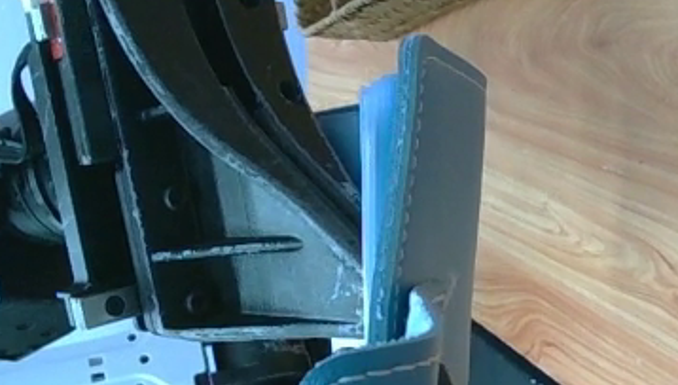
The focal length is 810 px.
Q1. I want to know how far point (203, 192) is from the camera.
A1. 22.6cm, roughly.

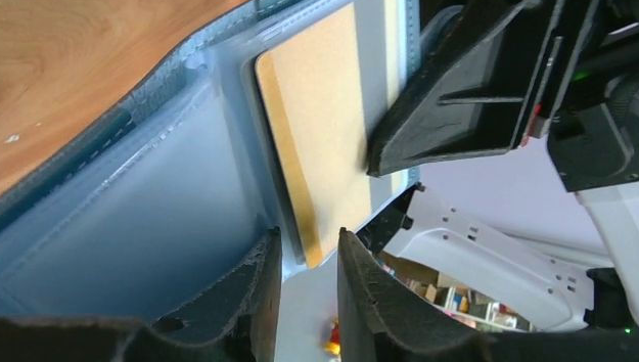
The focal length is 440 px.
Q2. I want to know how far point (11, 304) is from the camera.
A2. 8.5cm, roughly.

